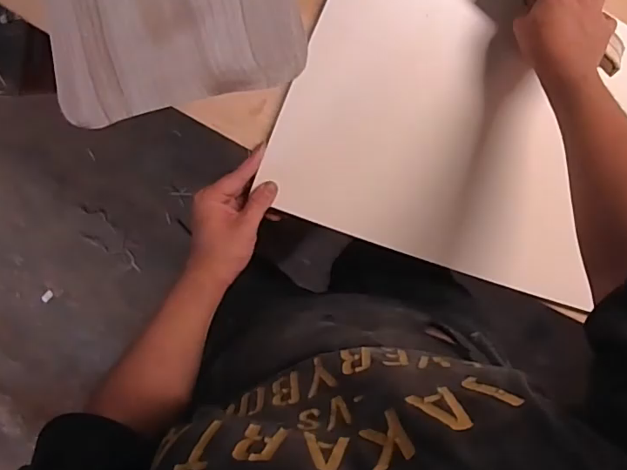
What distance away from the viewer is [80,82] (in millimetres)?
249

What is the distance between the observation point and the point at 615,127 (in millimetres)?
387

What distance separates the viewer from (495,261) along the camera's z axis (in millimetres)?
610

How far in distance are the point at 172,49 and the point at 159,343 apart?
30.5 cm

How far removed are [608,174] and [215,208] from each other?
37.4 centimetres

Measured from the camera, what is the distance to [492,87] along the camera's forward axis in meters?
0.563

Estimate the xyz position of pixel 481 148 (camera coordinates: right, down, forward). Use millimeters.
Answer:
(189, -97, 580)

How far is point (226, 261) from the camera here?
54.1 cm

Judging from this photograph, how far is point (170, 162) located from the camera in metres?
1.364

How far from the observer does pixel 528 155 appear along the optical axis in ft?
1.919

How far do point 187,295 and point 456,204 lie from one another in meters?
0.310

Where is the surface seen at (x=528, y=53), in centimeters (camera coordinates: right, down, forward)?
(21.3, -18.0, 48.3)

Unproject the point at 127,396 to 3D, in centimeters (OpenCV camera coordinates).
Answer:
(-16.5, 14.2, 43.3)

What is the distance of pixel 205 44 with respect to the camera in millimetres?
255

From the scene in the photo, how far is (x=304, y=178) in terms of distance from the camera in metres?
0.572
